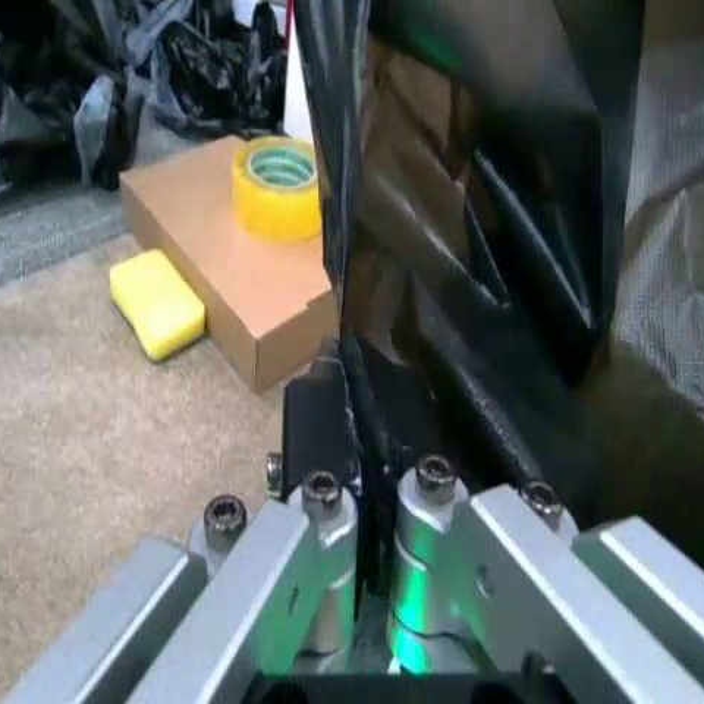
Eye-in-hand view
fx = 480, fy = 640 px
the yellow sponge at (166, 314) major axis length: 4.3 inches.
